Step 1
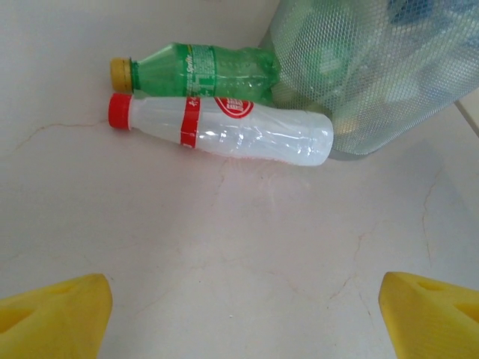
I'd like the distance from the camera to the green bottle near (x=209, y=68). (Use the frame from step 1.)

26.8 centimeters

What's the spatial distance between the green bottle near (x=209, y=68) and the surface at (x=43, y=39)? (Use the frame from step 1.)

16.5 centimeters

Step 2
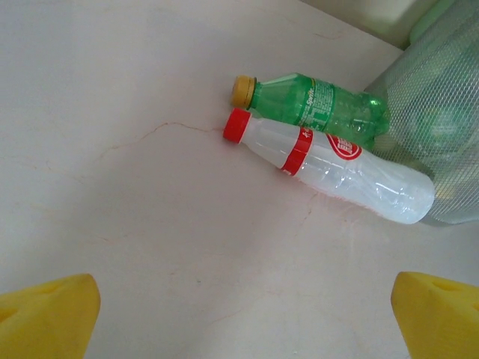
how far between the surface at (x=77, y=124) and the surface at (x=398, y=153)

30.6 centimeters

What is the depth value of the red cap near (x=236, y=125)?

26.1 centimeters

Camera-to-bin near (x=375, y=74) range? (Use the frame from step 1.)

25.7 centimeters

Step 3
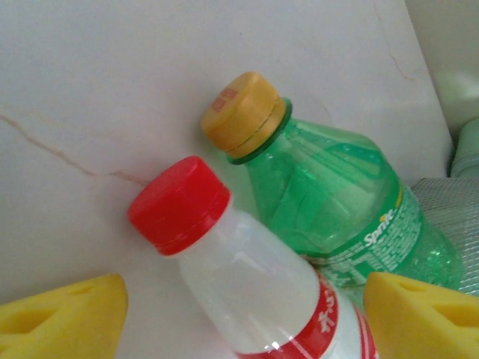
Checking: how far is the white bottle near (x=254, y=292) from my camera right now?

9.1 centimeters

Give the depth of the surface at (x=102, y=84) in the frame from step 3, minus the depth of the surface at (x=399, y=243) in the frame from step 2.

-22.3 centimeters

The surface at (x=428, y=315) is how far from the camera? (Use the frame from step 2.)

7.6 centimeters

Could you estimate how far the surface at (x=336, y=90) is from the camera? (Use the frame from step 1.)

28.2 centimeters

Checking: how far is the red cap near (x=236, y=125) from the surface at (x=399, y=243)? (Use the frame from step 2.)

21.8 centimeters

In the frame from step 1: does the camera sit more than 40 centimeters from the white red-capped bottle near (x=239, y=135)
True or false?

false

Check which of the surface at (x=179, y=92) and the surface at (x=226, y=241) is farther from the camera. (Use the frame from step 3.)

the surface at (x=179, y=92)

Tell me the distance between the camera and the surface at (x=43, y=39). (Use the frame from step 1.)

27.9 centimeters

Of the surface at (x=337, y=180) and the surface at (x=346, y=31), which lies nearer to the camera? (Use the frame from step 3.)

the surface at (x=337, y=180)

